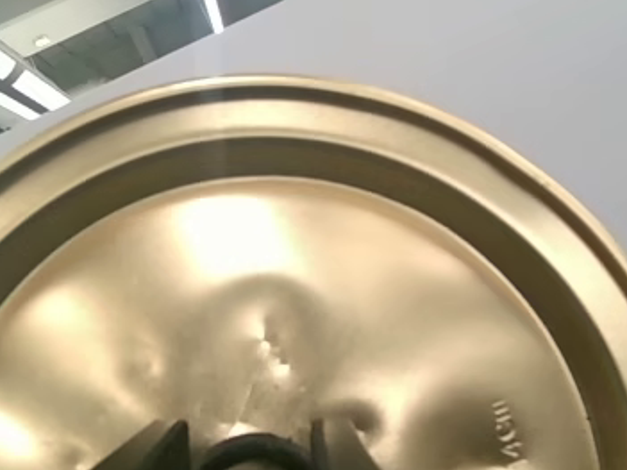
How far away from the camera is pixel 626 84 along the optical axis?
0.307 meters

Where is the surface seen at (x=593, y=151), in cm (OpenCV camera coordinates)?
(11.9, -3.6, 29.6)

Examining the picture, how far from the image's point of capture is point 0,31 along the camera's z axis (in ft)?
7.675

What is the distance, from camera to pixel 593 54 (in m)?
0.314

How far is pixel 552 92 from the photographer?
30.7 centimetres

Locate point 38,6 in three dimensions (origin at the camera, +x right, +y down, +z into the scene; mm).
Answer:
(-904, -751, 2335)

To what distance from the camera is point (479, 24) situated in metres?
0.322

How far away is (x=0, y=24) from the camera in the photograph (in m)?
2.315

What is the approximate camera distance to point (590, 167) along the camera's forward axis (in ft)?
0.963

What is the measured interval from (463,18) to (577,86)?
6.0cm

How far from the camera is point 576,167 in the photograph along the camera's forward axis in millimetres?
296

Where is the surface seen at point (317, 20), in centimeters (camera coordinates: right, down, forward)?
(0.2, -9.8, 32.6)

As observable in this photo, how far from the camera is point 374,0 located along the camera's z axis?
32.9cm
